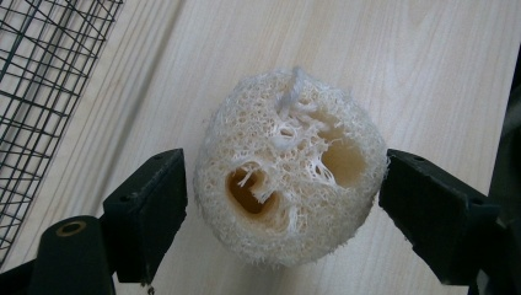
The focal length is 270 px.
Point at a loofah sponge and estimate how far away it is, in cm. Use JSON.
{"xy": [291, 162], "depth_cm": 8.2}
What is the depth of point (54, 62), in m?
0.166
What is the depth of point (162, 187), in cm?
7.9
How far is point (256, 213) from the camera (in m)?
0.085
